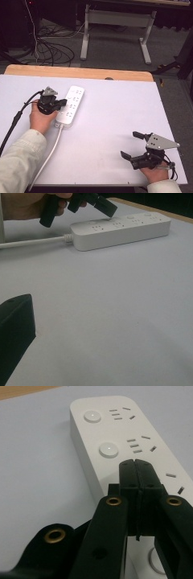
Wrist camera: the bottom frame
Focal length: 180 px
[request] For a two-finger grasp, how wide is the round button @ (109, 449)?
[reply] 0.014 m.
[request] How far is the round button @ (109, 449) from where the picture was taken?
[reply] 0.137 m.
